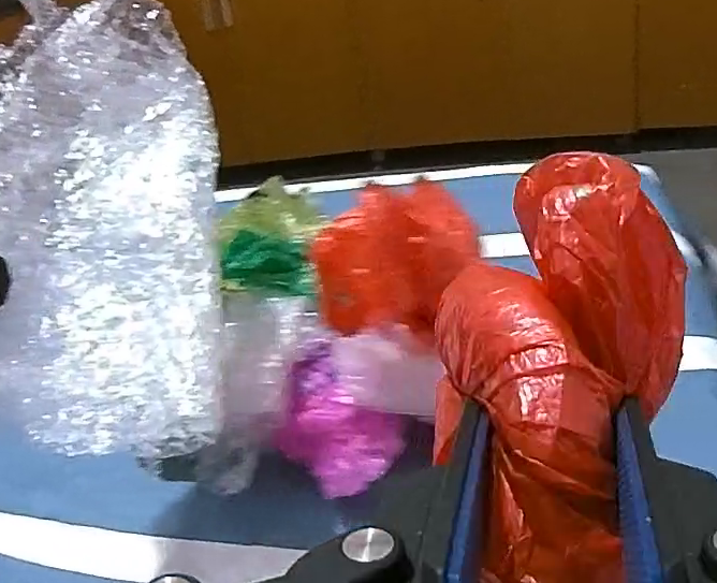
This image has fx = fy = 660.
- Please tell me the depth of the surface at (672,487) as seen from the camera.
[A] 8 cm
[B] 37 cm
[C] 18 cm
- A
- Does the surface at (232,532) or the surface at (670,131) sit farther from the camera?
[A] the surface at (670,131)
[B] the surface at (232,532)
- A
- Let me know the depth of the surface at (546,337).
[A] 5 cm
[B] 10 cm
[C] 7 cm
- B
